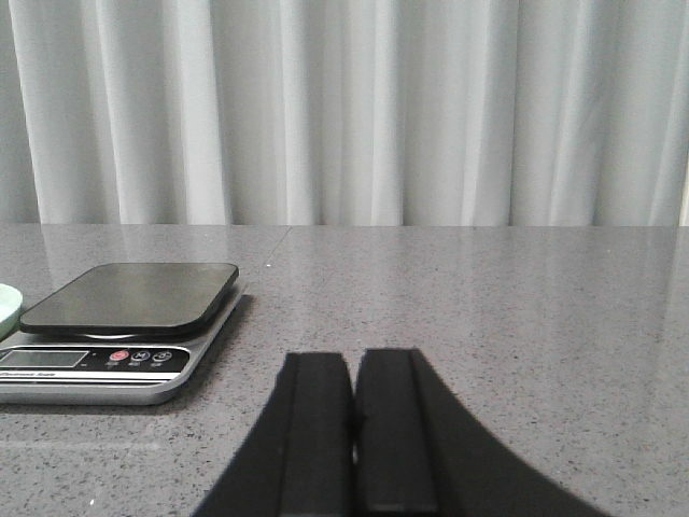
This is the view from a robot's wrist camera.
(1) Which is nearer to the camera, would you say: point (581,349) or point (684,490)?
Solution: Point (684,490).
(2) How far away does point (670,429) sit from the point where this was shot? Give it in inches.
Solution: ~12.3 inches.
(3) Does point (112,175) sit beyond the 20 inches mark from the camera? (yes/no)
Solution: Yes.
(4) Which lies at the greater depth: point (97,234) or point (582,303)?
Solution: Point (97,234).
